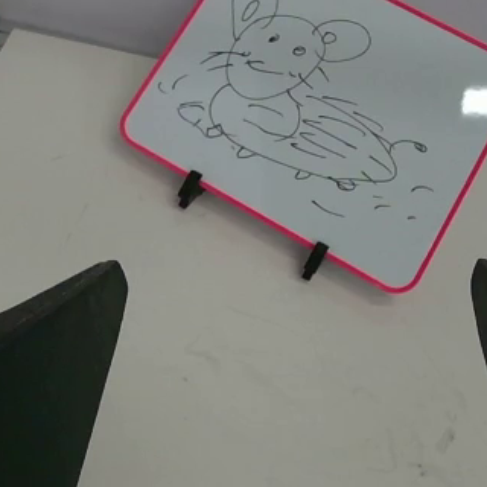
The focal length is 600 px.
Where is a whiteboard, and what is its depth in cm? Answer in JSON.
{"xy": [327, 107], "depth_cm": 62.5}
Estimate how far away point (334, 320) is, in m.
0.57
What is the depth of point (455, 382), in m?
0.56
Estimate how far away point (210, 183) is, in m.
0.61
